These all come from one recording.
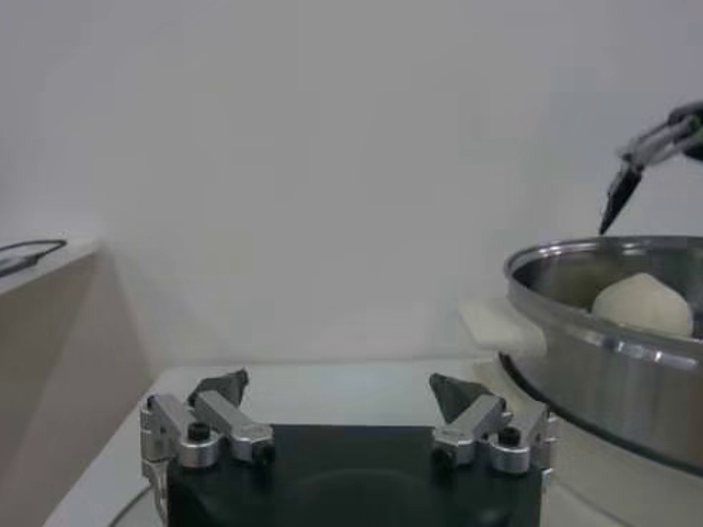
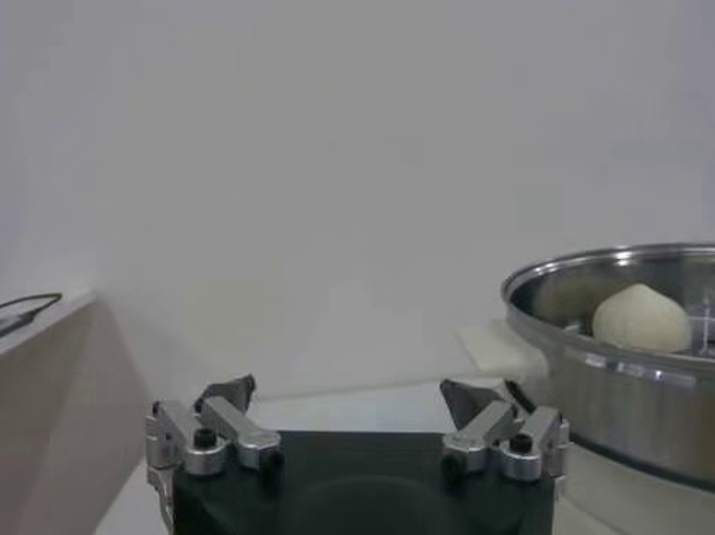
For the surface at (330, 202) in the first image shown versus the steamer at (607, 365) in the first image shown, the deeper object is the surface at (330, 202) in the first image shown.
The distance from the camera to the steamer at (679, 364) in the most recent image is 10.1 in.
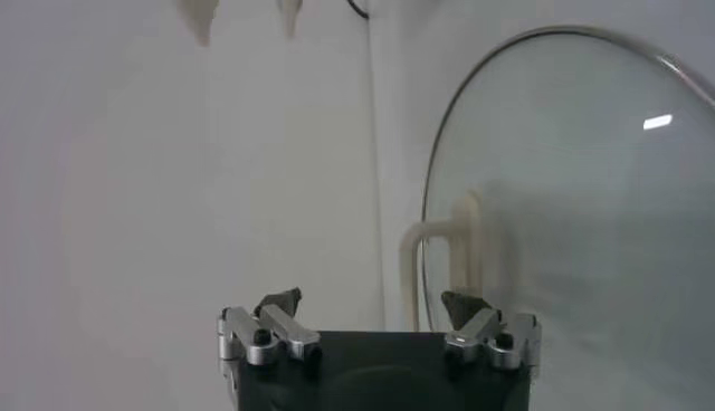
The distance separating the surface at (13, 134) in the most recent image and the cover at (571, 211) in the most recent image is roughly 26.1 in.
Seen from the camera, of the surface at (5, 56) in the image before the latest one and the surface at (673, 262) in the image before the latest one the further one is the surface at (5, 56) in the image before the latest one.
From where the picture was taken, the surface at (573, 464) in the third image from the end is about 12.4 in away.
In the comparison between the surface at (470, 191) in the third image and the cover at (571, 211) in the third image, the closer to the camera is the cover at (571, 211) in the third image.
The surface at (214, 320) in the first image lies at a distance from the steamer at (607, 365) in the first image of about 22.1 in.
